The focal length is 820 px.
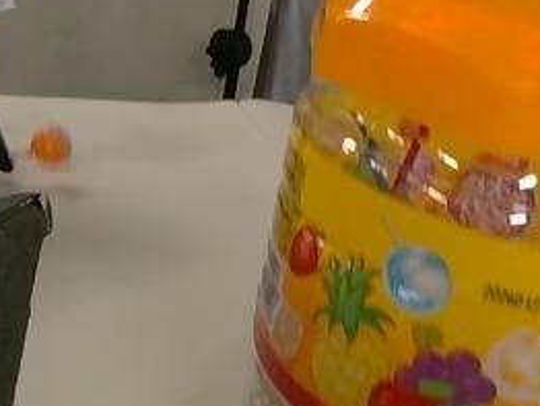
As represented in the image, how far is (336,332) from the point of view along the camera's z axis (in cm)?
21.7

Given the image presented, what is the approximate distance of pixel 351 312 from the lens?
0.212m

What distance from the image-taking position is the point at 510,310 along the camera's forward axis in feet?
0.627

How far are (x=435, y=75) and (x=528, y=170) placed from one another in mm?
30

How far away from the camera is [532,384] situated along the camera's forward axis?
19.9 cm

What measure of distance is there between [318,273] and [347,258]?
12mm

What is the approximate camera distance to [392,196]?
19.8 cm

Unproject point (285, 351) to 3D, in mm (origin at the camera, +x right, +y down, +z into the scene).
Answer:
(5, 42, 235)

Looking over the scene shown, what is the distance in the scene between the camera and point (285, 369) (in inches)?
9.27

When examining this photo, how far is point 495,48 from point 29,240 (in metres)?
0.117

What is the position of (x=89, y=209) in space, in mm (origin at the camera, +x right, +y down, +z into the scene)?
(-117, 3, 531)

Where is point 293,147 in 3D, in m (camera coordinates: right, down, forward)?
(0.007, -0.016, 0.235)

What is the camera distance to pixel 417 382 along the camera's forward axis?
20.6cm

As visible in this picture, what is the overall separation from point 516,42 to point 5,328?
0.425ft

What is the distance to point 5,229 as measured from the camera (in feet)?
0.287

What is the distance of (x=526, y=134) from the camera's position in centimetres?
17.4
